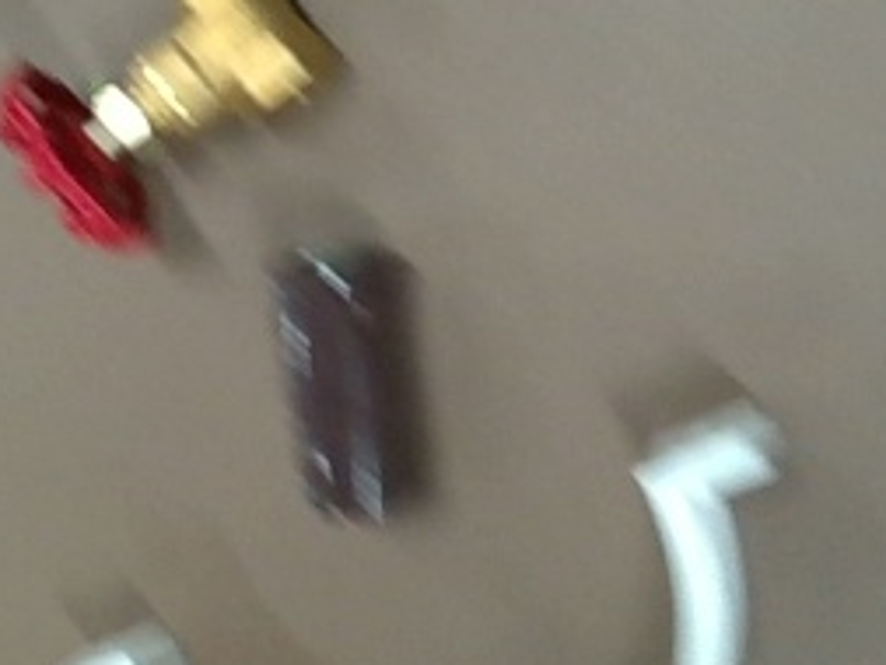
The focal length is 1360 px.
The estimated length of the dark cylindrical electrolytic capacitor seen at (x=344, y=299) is 0.064 metres.
